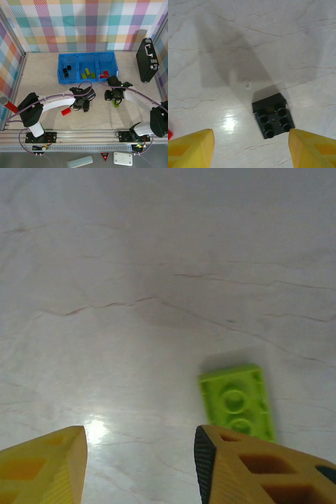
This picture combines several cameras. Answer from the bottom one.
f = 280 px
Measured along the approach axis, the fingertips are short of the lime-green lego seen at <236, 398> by 4.7 cm.
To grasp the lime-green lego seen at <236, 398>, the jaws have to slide right.
